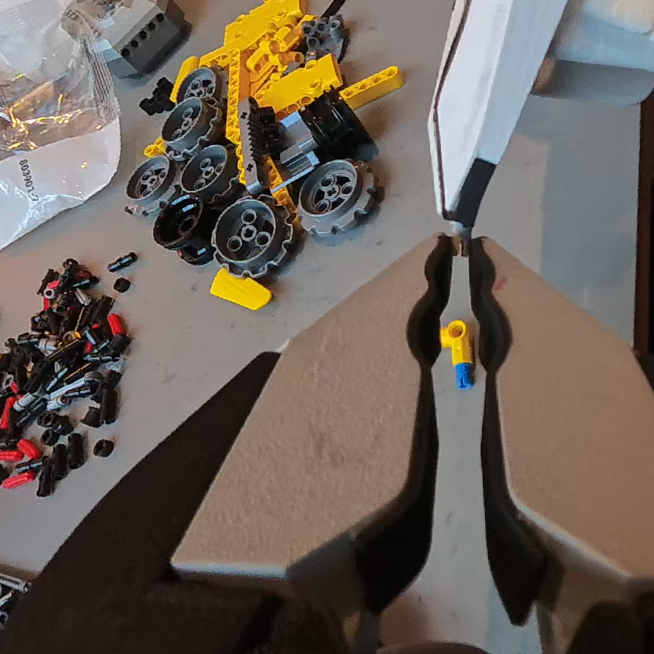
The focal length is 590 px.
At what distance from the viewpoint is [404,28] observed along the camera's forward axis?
12.15 inches

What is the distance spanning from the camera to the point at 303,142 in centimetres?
27.2

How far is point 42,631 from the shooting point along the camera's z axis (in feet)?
0.225

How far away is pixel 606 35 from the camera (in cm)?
11.4

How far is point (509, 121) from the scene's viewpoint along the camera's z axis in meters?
0.117

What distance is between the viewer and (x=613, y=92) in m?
0.145

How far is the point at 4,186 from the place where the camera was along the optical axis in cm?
41.6

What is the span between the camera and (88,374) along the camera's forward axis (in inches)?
12.45

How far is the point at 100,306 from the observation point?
1.104 ft
